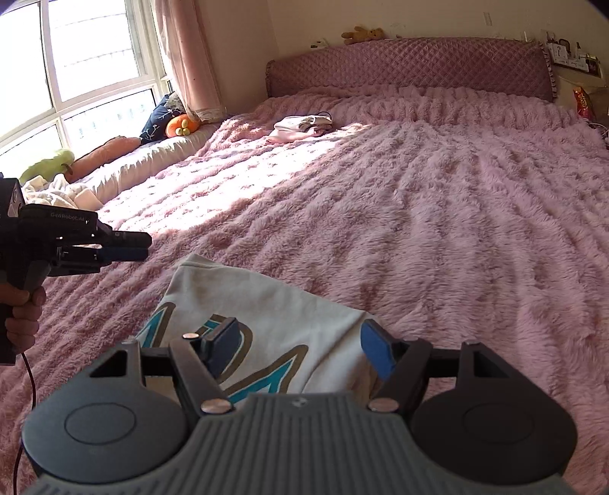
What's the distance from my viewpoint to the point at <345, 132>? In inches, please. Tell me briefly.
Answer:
In camera coordinates, the point at <345, 132> has a depth of 46.8in.
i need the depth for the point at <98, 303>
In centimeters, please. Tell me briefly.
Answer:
The distance between the lens and the point at <98, 303> is 37.8cm.
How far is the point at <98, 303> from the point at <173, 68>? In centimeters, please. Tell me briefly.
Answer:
As the crow flies, the point at <98, 303> to the point at <173, 68> is 156.9cm.
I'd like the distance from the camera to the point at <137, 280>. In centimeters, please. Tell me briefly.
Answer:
The camera is separated from the point at <137, 280> by 40.3cm.
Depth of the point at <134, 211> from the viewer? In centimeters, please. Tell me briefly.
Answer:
From where the picture was taken, the point at <134, 211> is about 71.8cm away.
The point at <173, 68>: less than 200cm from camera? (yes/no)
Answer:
Yes.
